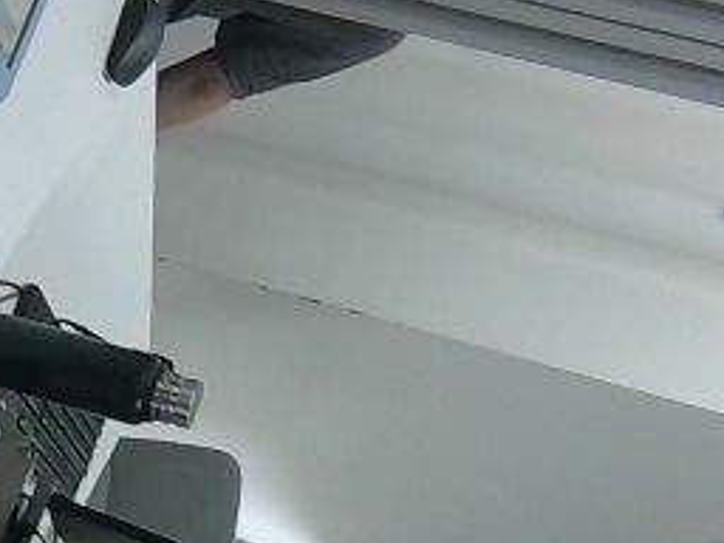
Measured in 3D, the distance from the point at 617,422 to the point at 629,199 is 0.44 meters.
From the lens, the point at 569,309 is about 2.63 meters away.
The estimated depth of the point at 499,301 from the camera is 2.63 meters.
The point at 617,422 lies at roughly 2.58 meters from the camera.
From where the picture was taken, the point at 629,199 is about 2.68 meters away.
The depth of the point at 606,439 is 2.62 meters.
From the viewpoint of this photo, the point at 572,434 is 2.64 meters away.
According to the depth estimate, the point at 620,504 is 2.75 meters from the camera.
